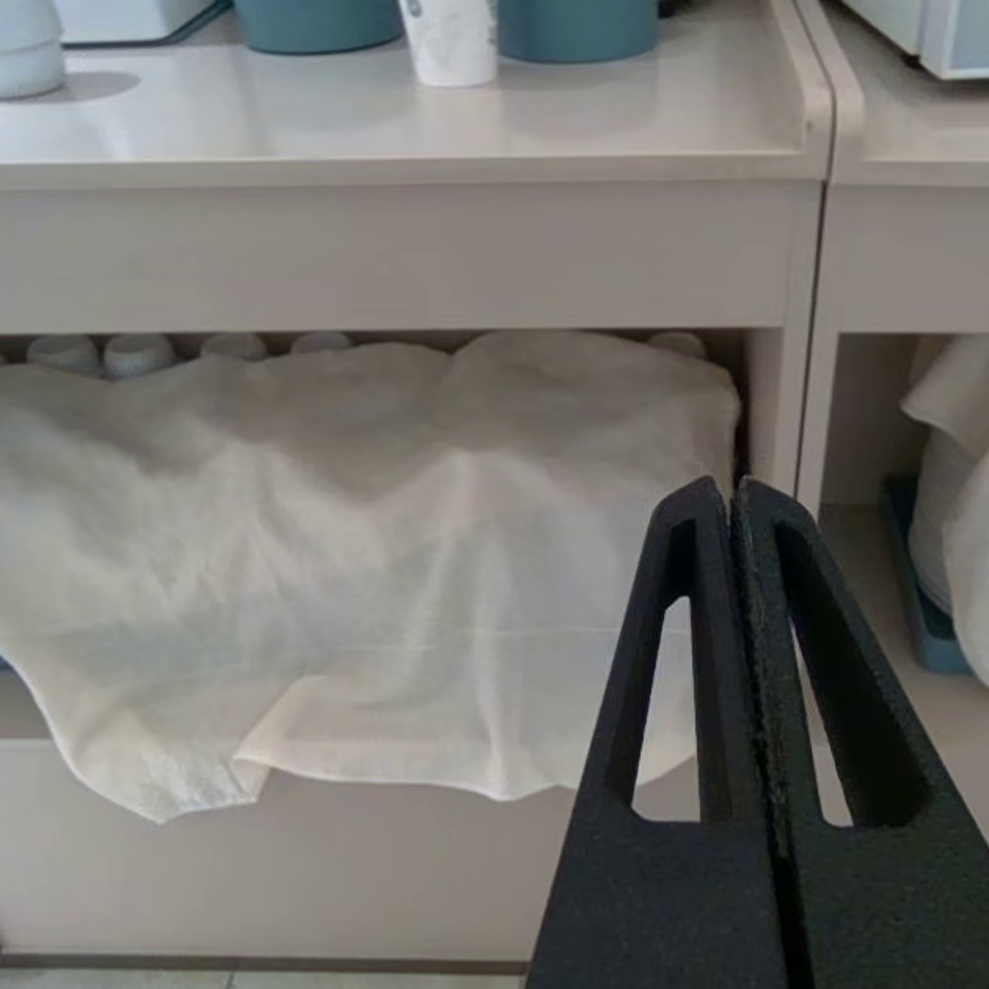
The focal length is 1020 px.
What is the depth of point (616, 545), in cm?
84.3
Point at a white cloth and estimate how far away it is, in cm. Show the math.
Pixel: (295, 551)
Endpoints: (324, 353), (349, 781)
Apparent size = sqrt((349 - 324)^2 + (781 - 353)^2) = 429 px
Physical size ≈ 38.2 cm
Distance from the camera = focal length * physical size / apparent size = 1020 * 38.2 / 429 = 90.8 cm
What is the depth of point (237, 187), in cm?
56.1
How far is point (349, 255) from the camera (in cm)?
58.8
